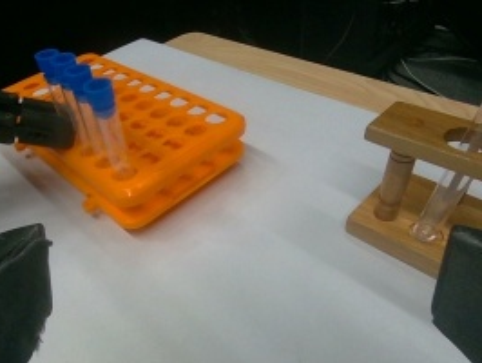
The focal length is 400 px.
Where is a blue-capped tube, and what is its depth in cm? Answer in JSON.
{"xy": [98, 88], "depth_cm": 22.6}
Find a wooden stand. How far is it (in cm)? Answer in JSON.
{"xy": [415, 131], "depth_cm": 20.4}
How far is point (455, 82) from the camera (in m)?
1.57
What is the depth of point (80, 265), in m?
0.28
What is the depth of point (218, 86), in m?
0.45
